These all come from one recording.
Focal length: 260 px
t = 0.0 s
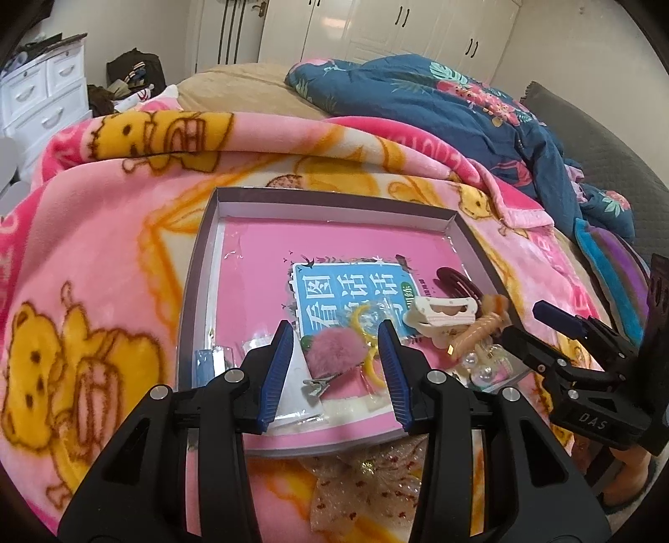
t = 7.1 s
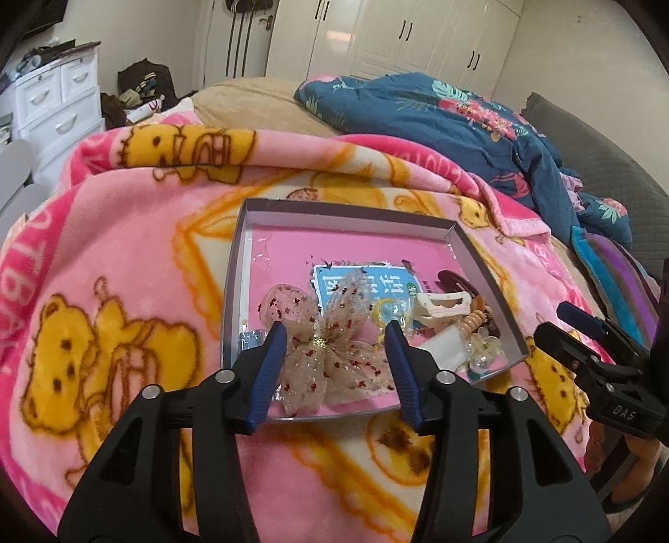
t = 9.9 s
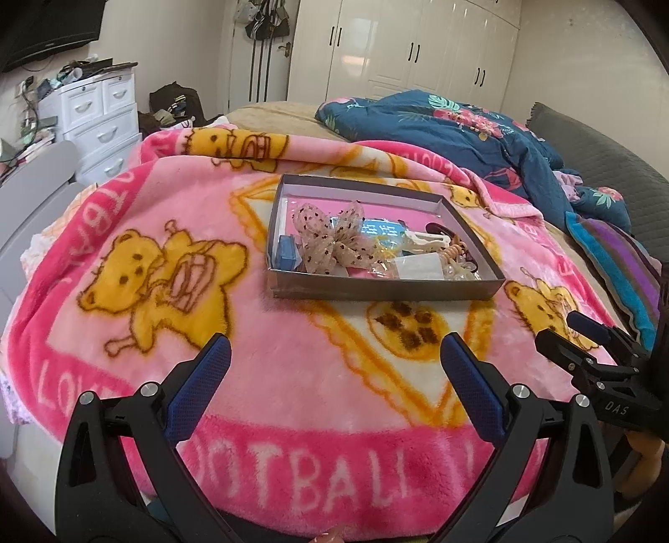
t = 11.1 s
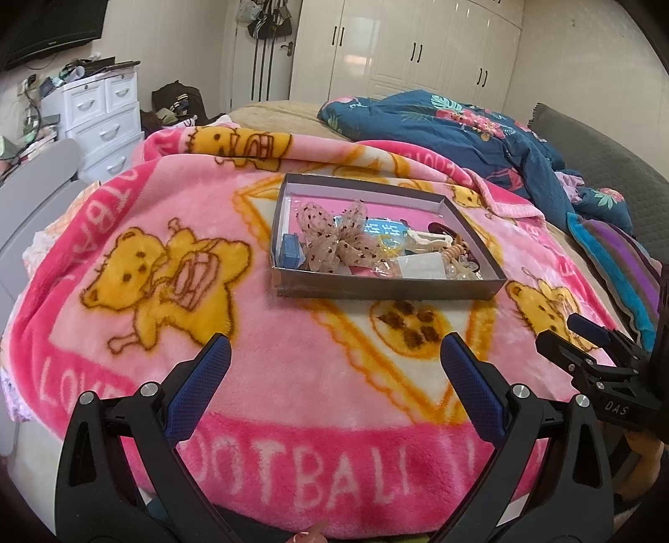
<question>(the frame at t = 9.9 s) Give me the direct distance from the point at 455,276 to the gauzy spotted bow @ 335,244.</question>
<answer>approx 16.4 cm</answer>
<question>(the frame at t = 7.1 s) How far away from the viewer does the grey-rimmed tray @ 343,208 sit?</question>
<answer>It's roughly 31.1 cm from the lens.</answer>
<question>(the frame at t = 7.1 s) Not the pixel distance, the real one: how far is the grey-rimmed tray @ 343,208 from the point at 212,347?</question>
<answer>Estimated: 21.6 cm.</answer>
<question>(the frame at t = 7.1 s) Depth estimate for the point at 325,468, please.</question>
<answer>Approximately 14.7 cm.</answer>
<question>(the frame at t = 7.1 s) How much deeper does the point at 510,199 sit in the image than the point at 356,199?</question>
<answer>Something like 11.7 cm.</answer>
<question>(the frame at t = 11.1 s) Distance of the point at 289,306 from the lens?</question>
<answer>25.5 cm or so.</answer>
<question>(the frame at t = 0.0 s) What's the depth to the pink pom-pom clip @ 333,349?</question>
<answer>Its depth is about 16.3 cm.</answer>
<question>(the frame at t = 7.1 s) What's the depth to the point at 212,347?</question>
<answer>Depth: 19.3 cm.</answer>
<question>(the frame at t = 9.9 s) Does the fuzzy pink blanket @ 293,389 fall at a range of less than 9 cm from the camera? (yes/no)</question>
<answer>No.</answer>
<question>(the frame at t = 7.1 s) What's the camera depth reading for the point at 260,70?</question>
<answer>It's about 220.4 cm away.</answer>
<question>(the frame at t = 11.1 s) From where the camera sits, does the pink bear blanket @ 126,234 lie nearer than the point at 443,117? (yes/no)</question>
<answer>Yes.</answer>
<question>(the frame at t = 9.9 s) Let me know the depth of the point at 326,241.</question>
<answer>Estimated at 26.5 cm.</answer>
